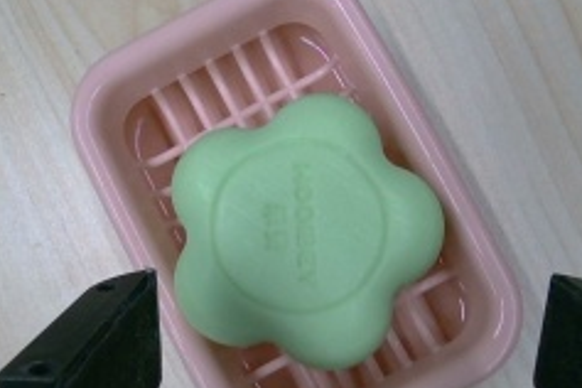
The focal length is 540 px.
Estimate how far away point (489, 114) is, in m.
0.17
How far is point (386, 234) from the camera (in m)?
0.12
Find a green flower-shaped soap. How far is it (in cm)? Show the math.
Position in the image: (313, 222)
Endpoints: (308, 97), (308, 364)
Size in the image = 364 - 97 = 267 px
Actual size ≈ 6.1 cm
Distance = focal length · actual size / size in the image = 540 · 6.1 / 267 = 12.3 cm
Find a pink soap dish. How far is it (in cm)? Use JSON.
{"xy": [276, 42], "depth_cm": 16.0}
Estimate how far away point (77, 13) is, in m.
0.18
